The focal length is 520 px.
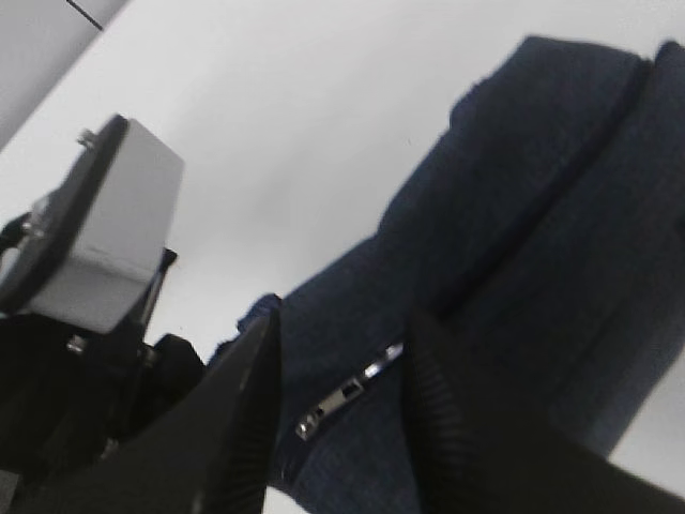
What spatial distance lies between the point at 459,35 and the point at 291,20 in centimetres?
17.0

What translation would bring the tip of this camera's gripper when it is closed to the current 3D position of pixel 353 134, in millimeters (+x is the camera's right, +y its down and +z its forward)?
(9, -110, 311)

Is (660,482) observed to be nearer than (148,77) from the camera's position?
Yes

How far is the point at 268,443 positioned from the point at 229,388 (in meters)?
0.026

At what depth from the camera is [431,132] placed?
0.403 metres

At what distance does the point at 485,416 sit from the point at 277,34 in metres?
0.487

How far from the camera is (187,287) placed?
0.455 metres

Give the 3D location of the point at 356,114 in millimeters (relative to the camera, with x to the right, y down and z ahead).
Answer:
(10, -103, 438)

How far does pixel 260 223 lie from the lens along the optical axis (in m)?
0.443

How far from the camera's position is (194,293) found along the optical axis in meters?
0.450

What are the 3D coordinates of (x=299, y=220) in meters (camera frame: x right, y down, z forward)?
(-0.037, -0.014, 0.428)

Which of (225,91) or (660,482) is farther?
(225,91)

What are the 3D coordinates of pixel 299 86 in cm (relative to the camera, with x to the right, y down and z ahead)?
(-4.1, -13.6, 47.3)

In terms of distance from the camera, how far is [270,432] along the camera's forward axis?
0.107 m

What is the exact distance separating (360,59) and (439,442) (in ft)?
1.355

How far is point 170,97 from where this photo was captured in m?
0.540

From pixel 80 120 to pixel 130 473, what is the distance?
2.011 feet

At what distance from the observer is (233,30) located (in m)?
0.531

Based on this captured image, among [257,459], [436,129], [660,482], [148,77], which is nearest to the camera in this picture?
[257,459]

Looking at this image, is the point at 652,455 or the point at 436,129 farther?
the point at 436,129

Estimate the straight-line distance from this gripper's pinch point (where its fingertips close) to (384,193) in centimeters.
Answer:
29.1

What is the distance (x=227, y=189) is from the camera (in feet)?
1.543

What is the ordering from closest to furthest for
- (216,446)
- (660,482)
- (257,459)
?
(216,446) < (257,459) < (660,482)

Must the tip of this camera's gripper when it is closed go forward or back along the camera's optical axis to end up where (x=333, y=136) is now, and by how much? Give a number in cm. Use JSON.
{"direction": "forward", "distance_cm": 31.9}

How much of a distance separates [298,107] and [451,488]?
1.380 ft

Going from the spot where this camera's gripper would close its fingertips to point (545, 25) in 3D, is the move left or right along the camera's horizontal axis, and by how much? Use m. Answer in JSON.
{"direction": "right", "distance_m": 0.150}

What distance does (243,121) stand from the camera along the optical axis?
48.8 cm
